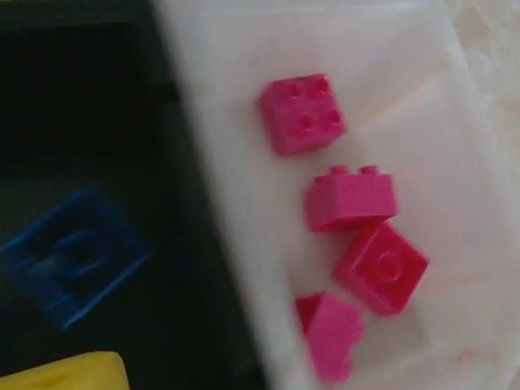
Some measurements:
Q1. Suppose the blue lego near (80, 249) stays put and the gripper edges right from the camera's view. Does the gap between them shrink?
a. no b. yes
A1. a

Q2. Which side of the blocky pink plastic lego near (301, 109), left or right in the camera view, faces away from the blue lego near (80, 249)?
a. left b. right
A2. b

